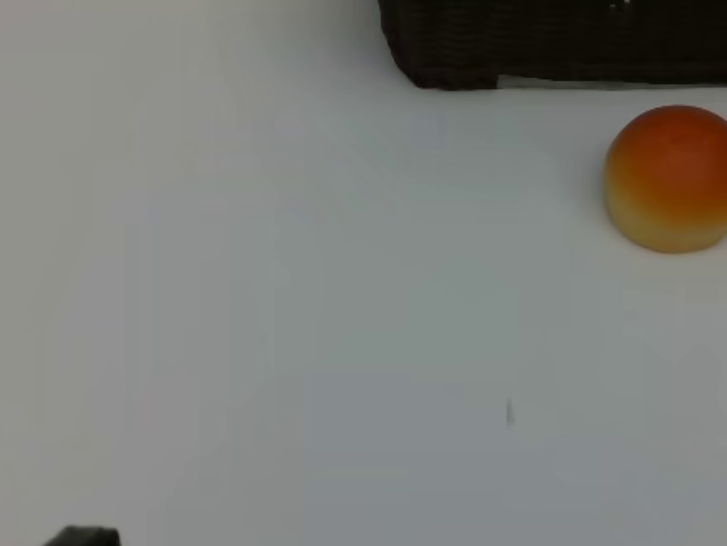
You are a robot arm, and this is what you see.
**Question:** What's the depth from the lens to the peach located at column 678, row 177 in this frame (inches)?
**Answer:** 17.2

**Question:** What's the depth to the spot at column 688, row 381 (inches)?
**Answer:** 16.5

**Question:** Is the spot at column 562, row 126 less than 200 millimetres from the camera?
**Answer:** nope

